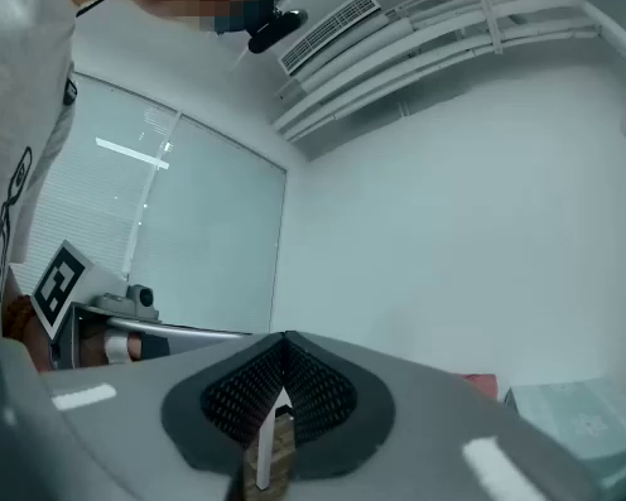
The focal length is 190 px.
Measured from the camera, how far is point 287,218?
1.799 metres

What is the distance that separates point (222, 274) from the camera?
1.293m

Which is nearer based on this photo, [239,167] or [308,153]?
[239,167]

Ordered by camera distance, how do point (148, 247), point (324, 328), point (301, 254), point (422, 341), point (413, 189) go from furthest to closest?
point (301, 254)
point (324, 328)
point (413, 189)
point (422, 341)
point (148, 247)

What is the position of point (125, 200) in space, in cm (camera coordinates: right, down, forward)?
(-112.5, -29.9, 80.9)

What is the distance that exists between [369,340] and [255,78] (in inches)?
108.96

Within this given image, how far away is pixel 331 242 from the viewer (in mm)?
1711

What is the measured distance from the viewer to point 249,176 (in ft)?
4.956

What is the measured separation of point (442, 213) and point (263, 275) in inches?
55.98

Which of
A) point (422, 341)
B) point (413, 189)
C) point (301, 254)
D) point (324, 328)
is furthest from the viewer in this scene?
point (301, 254)

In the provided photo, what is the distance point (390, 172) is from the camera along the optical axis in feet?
4.759

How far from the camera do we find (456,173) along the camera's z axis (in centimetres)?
112.1

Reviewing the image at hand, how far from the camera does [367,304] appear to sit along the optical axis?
139.2 cm

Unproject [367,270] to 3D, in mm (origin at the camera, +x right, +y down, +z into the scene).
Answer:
(420, 155, 1446)

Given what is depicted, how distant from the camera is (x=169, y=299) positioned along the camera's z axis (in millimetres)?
1002

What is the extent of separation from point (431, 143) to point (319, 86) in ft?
3.362

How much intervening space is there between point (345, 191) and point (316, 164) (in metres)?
0.578

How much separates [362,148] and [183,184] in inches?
62.01

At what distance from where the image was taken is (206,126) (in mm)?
1212

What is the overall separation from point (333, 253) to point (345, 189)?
0.594 metres

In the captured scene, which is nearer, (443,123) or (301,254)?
(443,123)

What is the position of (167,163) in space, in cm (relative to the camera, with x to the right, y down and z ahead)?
(-99.1, -60.0, 100.9)

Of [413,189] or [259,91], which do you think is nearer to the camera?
[413,189]
